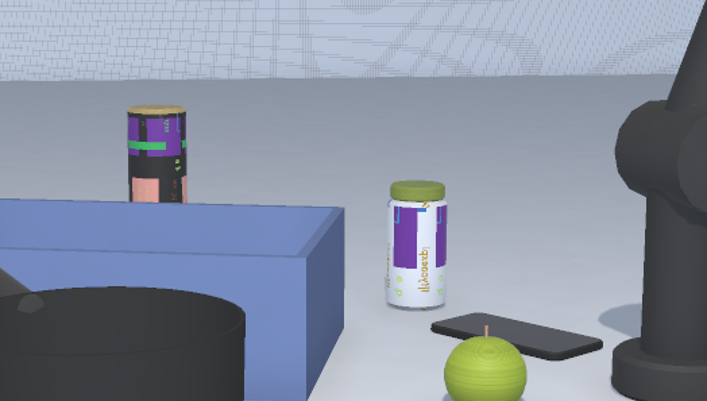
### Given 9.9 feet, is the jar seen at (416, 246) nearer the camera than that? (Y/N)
Y

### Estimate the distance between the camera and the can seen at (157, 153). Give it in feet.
5.4 feet

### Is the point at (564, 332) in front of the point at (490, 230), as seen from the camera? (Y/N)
Y

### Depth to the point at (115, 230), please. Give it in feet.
4.8 feet

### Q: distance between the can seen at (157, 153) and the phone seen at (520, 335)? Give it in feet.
1.6 feet

